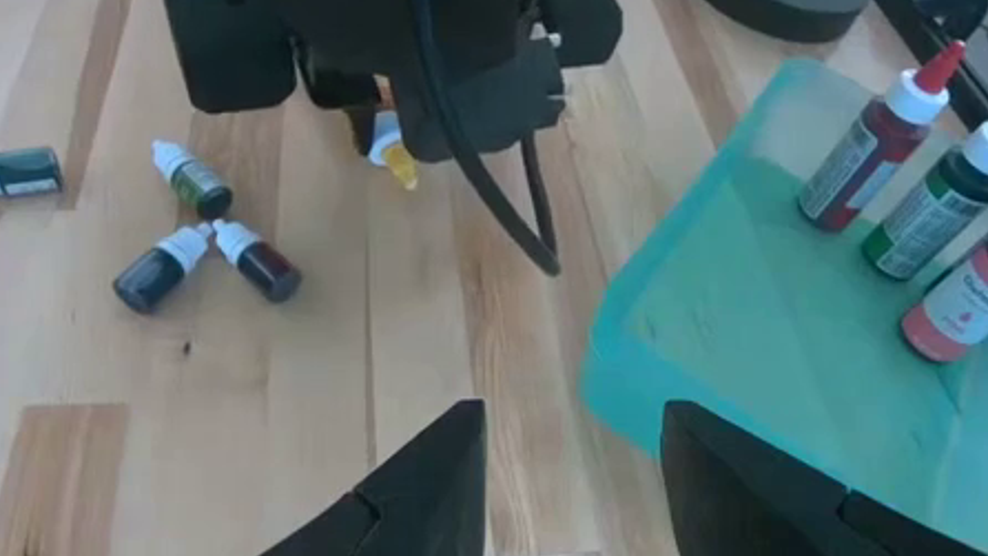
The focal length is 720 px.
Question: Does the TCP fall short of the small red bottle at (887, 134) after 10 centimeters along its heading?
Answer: Yes

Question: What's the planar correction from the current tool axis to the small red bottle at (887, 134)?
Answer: Move the gripper 18.8 centimeters to the right and 0.7 centimeters up.

